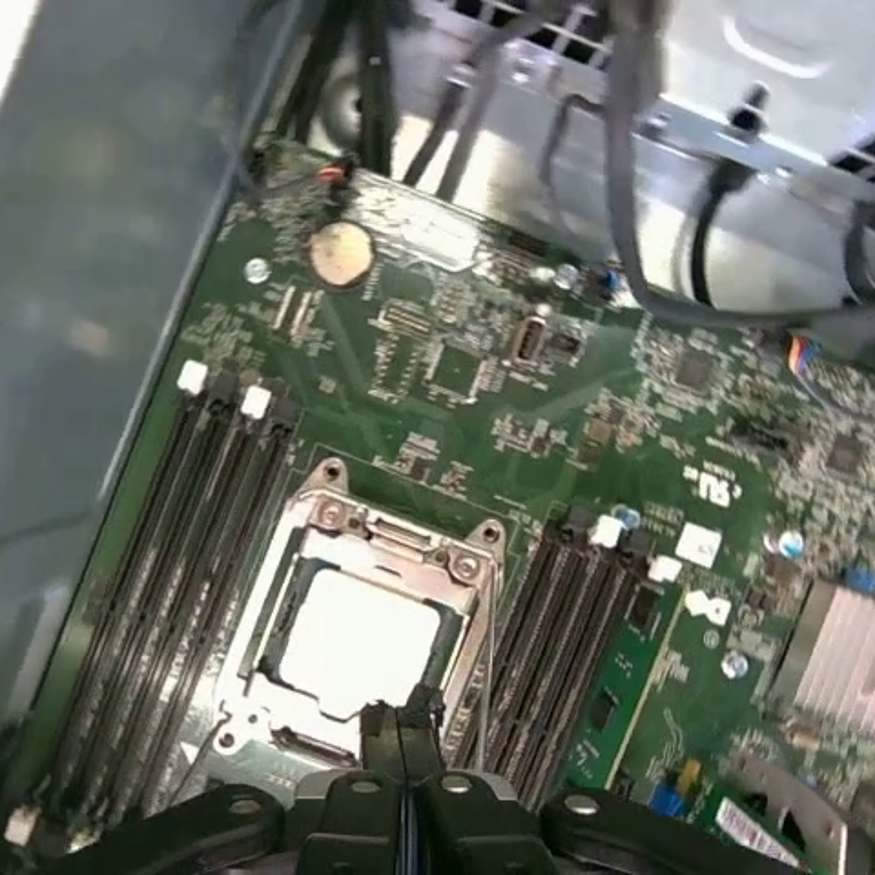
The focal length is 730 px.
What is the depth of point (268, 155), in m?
0.234
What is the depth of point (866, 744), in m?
0.242
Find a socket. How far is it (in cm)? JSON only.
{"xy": [374, 533], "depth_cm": 23.2}
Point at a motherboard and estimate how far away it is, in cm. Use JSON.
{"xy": [502, 420], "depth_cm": 23.9}
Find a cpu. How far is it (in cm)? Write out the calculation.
Pixel: (352, 638)
Edges: (293, 628), (420, 676)
Size in the image = √((420 - 293)² + (676 - 628)²) = 136 px
True size ≈ 4.4 cm
Depth = focal length × true size / size in the image = 730 × 4.4 / 136 = 23.6 cm
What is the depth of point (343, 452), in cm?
23.8
